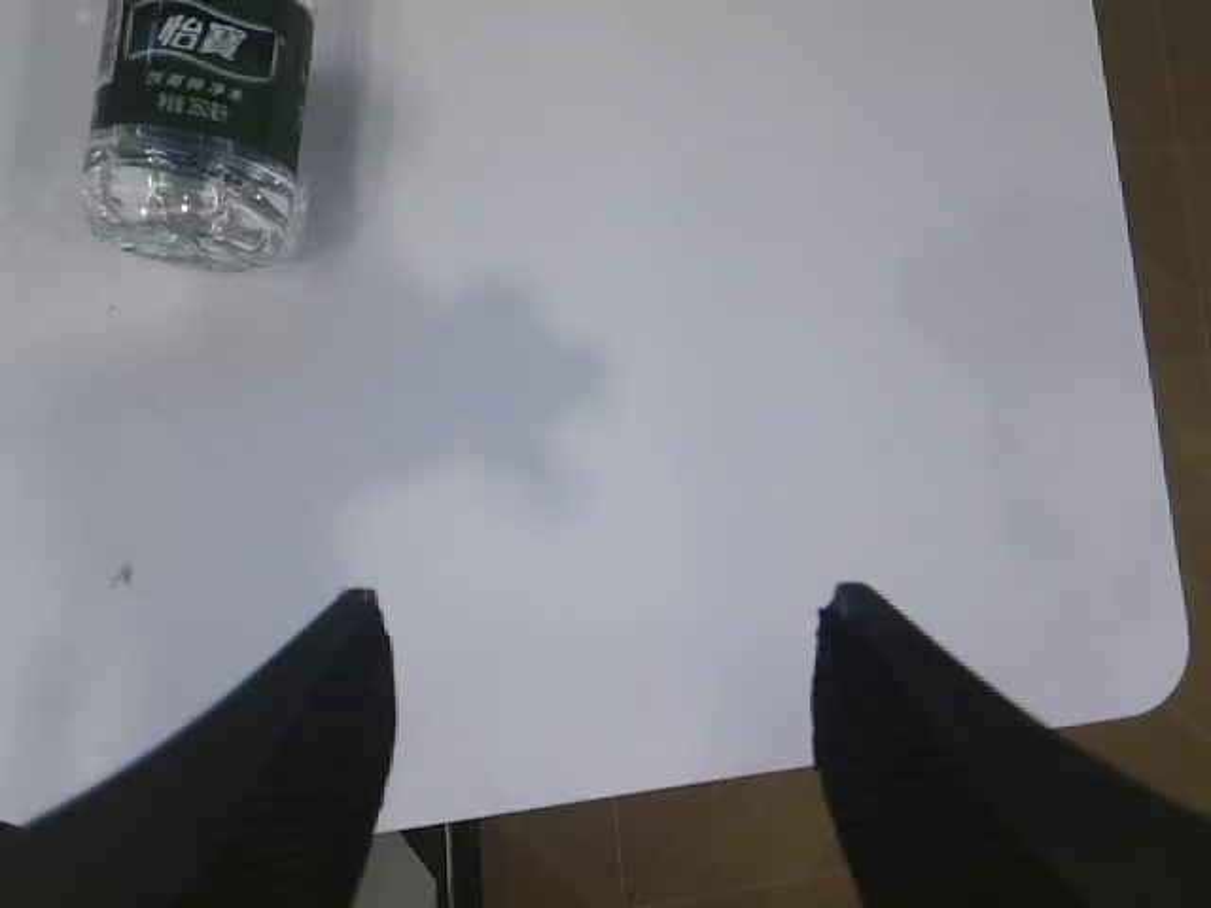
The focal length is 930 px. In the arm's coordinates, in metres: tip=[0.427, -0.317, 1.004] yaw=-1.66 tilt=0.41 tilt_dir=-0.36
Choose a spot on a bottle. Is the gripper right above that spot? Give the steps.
Bottle: pixel (192, 161)
Where the gripper would land: (520, 471)
Gap right in the image ≈ -0.099 m
Gap up in the image ≈ 0.098 m
Image right, in the arm's axes = (cos(yaw), sin(yaw)) = (cos(-1.66), sin(-1.66)) = (-0.089, -0.996)
Image up, in the arm's axes = (-sin(yaw), cos(yaw)) = (0.996, -0.089)
Move = gap right · image right + gap up · image up = -0.099 · (-0.089, -0.996) + 0.098 · (0.996, -0.089) = (0.106, 0.090) m
Goal = tip + move = (0.427, -0.317) + (0.106, 0.090) = (0.533, -0.227) m
Distance to move = √(0.106² + 0.090²) = 0.139 m
Lined up (within 0.02 m)? 0.139 ≥ 0.02, so no
